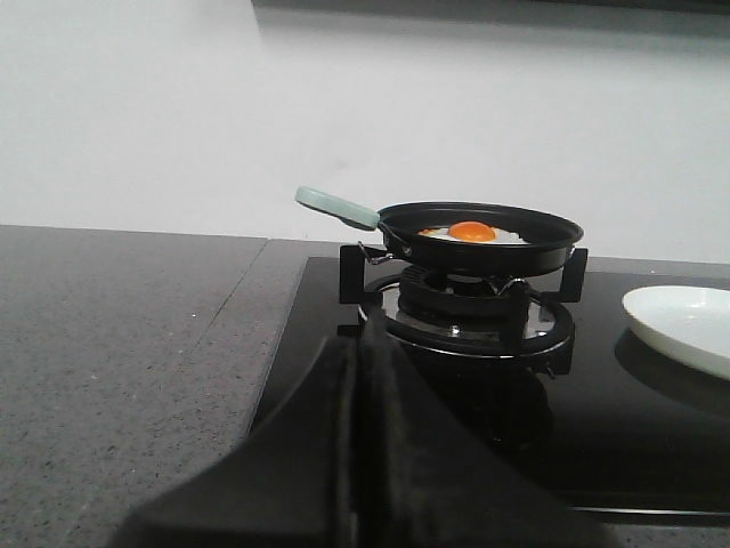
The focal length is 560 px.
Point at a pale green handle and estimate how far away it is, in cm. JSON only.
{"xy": [356, 216], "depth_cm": 38.8}
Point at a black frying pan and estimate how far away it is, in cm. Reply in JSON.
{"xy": [528, 259], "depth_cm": 38.3}
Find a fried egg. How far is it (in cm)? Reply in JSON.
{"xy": [470, 231], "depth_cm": 46.6}
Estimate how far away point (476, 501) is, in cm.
6.1
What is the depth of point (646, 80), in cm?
69.0
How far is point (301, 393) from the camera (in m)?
0.10
